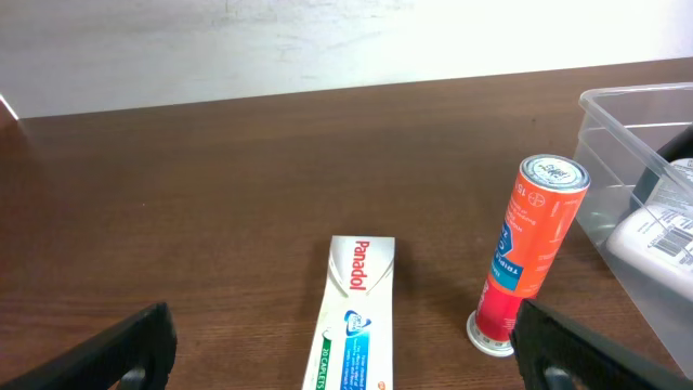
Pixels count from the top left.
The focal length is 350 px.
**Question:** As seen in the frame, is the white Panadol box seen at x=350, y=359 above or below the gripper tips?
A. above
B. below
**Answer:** B

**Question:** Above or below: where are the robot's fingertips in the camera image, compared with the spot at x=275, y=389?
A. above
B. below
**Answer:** A

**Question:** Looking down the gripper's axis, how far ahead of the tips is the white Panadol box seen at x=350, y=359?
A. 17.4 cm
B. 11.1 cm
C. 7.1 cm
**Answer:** C

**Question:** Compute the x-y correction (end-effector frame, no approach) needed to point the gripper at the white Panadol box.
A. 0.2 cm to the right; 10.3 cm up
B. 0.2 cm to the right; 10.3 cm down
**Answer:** B

